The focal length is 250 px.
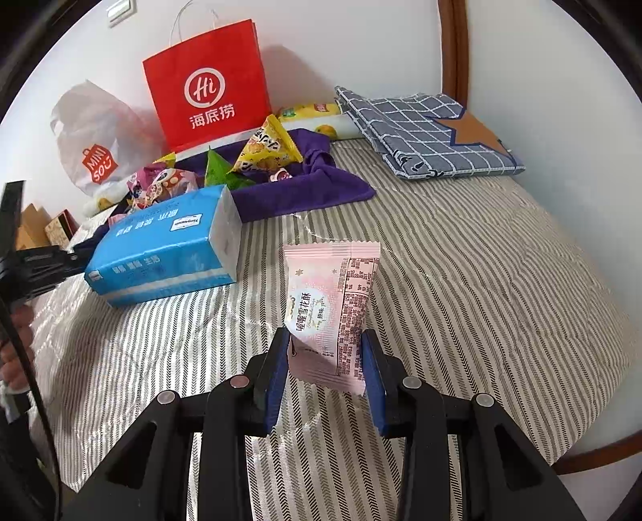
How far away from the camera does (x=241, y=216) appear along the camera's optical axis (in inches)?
9.83

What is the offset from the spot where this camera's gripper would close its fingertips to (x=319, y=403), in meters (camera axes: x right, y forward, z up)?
(-0.005, 0.001, -0.040)

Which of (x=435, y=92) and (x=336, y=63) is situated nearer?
(x=336, y=63)

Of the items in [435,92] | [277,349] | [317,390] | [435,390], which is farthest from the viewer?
[435,92]

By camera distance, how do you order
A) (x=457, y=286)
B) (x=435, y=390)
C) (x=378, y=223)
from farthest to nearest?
(x=378, y=223) → (x=457, y=286) → (x=435, y=390)

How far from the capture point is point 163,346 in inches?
6.29

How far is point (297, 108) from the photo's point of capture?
0.44m

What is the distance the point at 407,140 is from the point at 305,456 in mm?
376

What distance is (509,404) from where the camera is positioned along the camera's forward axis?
109 mm

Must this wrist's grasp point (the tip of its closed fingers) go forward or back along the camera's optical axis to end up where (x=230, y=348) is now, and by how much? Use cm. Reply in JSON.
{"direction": "forward", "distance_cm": 2.8}

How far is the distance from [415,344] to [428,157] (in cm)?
25.3

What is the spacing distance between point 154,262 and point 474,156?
410mm

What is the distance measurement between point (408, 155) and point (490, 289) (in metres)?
0.20

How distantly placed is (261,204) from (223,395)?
0.696 feet

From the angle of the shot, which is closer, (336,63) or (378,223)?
(378,223)

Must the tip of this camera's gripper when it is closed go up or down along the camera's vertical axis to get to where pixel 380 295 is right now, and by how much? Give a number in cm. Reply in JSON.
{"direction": "up", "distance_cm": 2.0}

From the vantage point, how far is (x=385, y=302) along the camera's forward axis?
17.1 centimetres

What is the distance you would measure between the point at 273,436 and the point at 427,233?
21.1 cm

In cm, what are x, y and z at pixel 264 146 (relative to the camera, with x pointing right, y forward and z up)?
(-7.0, 24.7, 14.3)

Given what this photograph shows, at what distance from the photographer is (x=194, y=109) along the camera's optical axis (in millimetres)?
347

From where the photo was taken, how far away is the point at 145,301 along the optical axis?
191mm

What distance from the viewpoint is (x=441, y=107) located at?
1.266 ft

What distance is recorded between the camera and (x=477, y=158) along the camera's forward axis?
287 millimetres

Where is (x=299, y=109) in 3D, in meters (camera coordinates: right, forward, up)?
(-0.056, 0.433, 0.342)

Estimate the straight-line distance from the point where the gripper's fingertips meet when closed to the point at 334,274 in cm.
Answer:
4.0

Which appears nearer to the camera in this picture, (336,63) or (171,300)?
(171,300)

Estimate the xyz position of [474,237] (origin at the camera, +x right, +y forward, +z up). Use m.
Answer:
(0.145, 0.209, 0.034)
